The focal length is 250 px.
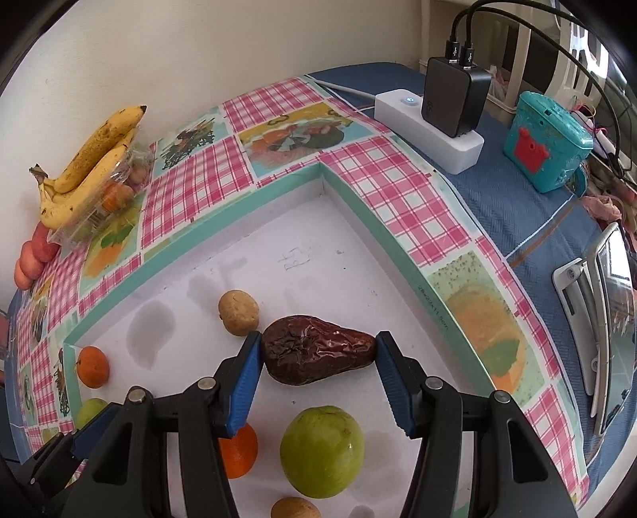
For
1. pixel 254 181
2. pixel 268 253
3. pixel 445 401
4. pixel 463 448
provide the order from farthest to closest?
pixel 254 181, pixel 268 253, pixel 463 448, pixel 445 401

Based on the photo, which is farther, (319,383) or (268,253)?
(268,253)

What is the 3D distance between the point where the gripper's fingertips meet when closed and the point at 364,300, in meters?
0.04

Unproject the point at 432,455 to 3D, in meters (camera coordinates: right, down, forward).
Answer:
(0.030, 0.047, 0.045)

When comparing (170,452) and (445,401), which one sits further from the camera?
(170,452)

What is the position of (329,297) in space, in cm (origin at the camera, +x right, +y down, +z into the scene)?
(0.7, 1.4, 14.5)

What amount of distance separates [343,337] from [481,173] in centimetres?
19.6

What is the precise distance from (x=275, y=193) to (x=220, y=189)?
0.07m

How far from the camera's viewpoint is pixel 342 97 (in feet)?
0.83

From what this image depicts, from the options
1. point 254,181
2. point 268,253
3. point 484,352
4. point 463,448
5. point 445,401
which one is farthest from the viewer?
point 254,181

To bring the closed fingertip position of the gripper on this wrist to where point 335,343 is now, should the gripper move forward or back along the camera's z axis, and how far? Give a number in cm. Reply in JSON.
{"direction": "back", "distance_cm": 2.2}

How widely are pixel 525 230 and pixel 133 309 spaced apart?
1.090ft

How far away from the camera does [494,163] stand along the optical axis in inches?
7.11

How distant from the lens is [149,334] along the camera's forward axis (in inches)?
5.99

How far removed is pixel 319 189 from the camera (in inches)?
6.63

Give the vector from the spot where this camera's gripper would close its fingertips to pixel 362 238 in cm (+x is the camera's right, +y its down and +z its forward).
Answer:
(2.8, -5.9, 2.6)

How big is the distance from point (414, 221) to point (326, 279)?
0.08 m

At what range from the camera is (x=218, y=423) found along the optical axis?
2.41 inches

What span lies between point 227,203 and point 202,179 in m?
0.06

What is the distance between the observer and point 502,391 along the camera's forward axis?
6.2 cm

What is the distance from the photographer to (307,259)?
157mm

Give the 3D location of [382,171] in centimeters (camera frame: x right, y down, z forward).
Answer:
(5.1, -8.2, 17.8)

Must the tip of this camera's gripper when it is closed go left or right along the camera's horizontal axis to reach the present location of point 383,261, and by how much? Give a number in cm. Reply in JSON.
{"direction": "right", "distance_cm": 3.8}

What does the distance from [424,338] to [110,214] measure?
0.37 m

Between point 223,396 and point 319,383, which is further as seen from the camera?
point 319,383

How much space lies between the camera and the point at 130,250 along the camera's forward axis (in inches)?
7.39

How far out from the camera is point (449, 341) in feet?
0.36
